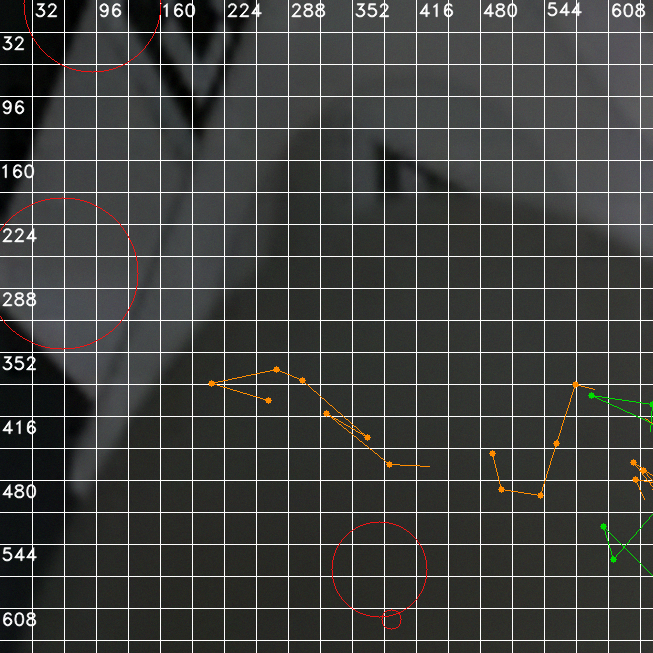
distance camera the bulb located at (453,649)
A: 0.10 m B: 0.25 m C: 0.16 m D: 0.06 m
D
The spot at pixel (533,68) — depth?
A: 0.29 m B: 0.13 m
B
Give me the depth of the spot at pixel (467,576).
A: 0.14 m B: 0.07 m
B
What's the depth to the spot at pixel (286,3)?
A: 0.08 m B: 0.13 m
B
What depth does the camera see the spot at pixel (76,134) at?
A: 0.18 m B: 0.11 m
A
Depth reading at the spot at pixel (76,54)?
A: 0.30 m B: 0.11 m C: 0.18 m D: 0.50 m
C
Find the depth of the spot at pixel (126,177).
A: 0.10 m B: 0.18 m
B
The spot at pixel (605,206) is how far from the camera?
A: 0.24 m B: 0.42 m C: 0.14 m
C
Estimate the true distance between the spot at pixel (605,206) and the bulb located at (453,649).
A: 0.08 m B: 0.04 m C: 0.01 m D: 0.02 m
A
